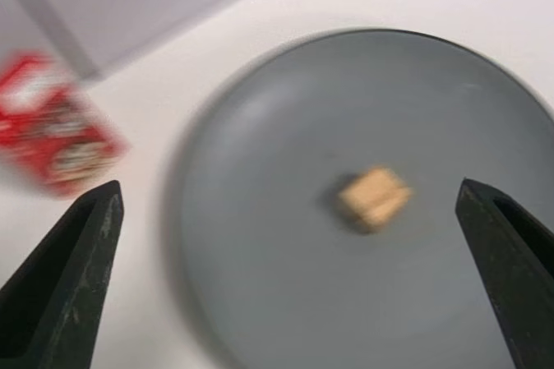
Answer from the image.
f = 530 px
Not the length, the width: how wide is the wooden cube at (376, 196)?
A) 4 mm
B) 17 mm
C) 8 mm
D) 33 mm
D) 33 mm

